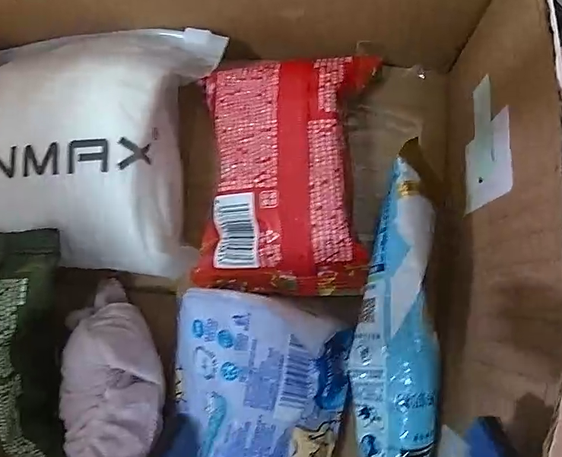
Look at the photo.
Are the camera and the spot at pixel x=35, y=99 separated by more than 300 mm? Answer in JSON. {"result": false}
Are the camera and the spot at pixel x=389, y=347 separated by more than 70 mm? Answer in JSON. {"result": true}
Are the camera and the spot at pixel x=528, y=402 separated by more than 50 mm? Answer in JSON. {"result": true}
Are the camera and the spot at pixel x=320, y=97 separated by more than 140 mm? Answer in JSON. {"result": true}
